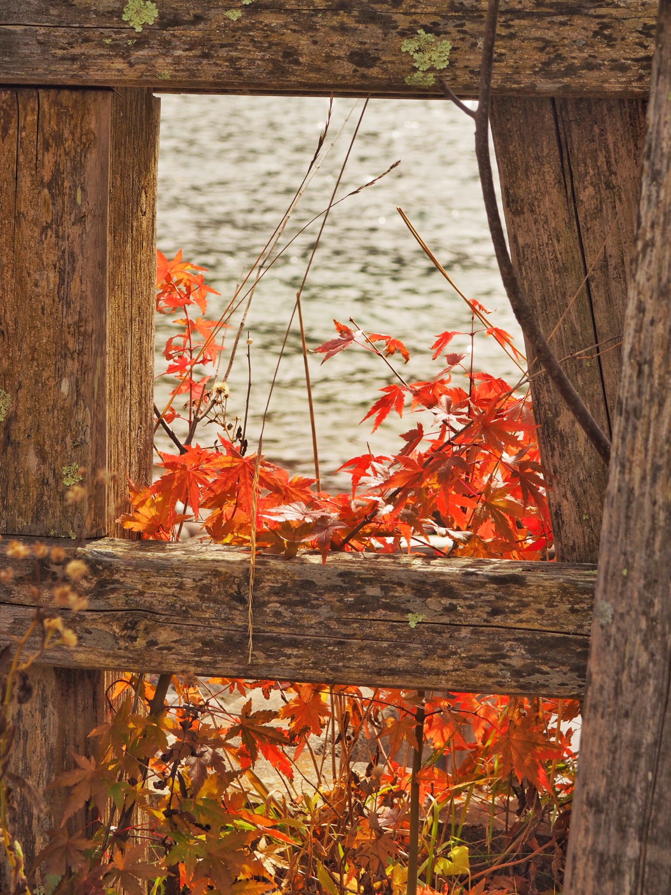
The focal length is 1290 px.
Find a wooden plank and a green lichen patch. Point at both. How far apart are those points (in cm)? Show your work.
Wooden plank: pixel (553, 265), depth ≈ 120.3 cm
Green lichen patch: pixel (426, 57), depth ≈ 115.0 cm
Difference across the image ≈ 21.6 cm
Depth difference = 120.3 - 115.0 = 5.3 cm
Distance = √(difference across the image² + depth difference²) = √(21.6² + 5.3²) = 22.2 cm
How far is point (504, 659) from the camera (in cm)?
116.5
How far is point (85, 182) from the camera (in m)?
1.184
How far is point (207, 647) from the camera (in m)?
1.182
